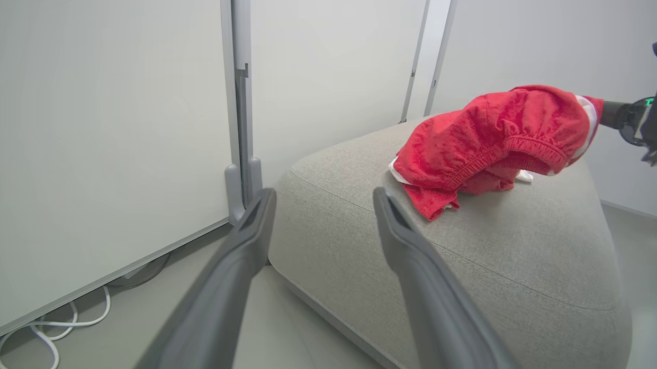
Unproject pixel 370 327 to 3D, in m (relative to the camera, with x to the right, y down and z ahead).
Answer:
(0.068, 0.231, 0.417)

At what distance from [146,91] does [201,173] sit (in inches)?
8.96

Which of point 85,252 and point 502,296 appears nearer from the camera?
point 502,296

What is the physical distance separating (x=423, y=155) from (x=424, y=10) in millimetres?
1267

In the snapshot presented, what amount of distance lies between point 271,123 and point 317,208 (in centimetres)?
43.9

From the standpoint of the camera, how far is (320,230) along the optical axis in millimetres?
433

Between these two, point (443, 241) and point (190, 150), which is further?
point (190, 150)

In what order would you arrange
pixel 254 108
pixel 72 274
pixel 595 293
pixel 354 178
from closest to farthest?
pixel 595 293
pixel 354 178
pixel 72 274
pixel 254 108

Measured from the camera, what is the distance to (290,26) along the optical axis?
699 mm

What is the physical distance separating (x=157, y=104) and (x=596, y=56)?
1459 mm

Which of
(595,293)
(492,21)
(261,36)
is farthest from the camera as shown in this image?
(492,21)

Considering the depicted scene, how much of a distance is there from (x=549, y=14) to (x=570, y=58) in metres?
0.20

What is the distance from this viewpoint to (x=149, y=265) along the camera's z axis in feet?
2.25

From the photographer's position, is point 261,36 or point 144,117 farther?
point 261,36

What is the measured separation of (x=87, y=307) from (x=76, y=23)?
58.3 centimetres

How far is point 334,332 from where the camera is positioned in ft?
1.87

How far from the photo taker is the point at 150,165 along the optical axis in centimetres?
55.2

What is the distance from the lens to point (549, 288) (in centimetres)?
27.4

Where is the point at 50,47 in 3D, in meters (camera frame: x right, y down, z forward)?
(-0.430, -0.211, 0.368)

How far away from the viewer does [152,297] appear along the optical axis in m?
0.61

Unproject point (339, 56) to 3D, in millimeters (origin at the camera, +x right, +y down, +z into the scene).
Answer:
(39, -457, 900)

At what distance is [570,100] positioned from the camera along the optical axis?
0.24 meters

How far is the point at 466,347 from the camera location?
0.158 ft
